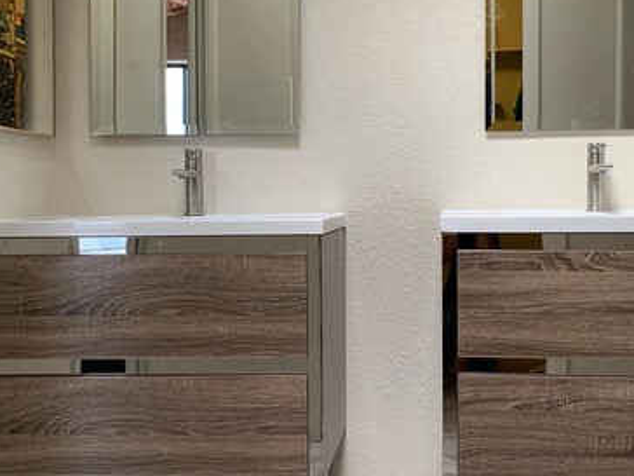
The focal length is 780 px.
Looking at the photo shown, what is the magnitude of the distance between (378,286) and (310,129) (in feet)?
1.51

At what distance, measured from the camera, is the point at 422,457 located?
2086mm

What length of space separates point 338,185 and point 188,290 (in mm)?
598

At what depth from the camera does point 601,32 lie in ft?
6.45

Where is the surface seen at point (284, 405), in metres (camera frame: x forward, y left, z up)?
(1.66, 0.06, -0.35)

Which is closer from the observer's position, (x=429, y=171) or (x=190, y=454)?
(x=190, y=454)

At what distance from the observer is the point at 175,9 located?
2.13 meters

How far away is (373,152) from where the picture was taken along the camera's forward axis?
208 cm

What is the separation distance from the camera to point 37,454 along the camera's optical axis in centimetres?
174

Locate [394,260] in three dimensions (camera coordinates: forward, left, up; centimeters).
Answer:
(207, -21, -6)

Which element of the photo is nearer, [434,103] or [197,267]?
[197,267]

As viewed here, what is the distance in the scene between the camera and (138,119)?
2163 mm

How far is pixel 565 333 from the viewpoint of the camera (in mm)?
1555

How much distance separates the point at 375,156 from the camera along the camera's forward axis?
2.08 meters

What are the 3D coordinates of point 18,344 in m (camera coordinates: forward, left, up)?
(1.72, 0.63, -0.22)

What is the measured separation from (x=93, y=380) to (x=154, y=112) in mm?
782

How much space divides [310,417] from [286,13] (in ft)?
3.52

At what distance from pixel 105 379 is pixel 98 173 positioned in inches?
27.7

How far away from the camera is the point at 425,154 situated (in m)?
2.06

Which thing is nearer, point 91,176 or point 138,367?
point 138,367

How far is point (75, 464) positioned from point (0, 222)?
1.77 ft
